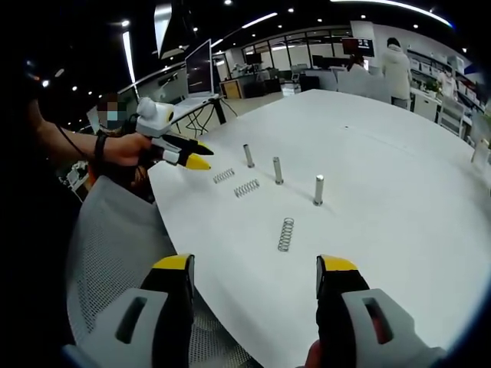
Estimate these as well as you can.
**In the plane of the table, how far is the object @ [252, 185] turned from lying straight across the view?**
About 24°

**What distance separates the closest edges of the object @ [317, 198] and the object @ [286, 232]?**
About 4.9 cm

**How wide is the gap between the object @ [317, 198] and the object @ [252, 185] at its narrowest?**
About 11.9 cm

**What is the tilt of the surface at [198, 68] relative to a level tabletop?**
About 78°

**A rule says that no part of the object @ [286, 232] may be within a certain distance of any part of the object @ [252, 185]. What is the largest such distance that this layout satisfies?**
About 10.2 cm

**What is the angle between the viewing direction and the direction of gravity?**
About 51°

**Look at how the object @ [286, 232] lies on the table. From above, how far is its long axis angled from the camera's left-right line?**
About 70°

